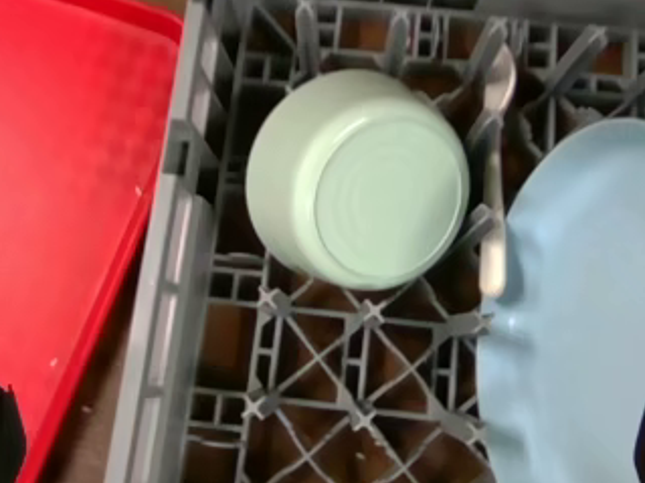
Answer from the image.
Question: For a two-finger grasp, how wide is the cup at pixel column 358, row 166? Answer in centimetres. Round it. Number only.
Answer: 11

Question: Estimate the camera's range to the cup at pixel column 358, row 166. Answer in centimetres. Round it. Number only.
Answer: 31

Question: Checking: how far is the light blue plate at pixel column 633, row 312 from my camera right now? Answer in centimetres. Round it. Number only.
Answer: 29

